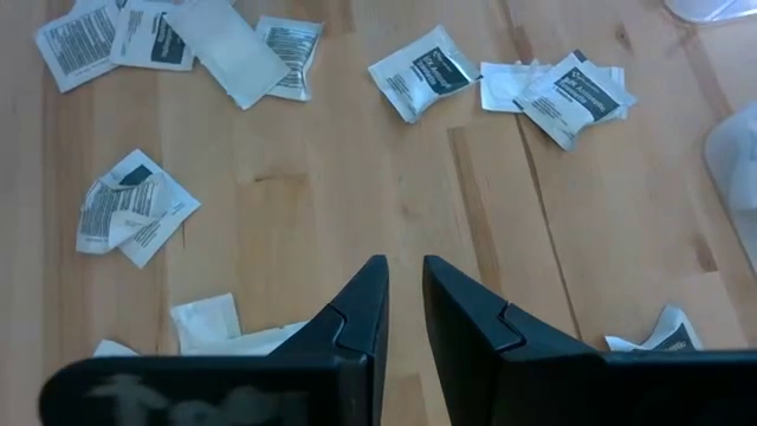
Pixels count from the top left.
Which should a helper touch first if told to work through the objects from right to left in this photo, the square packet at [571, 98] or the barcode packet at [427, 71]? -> the square packet
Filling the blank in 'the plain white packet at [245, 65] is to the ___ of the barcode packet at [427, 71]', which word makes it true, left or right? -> left
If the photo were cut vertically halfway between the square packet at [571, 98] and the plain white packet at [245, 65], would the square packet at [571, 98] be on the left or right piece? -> right
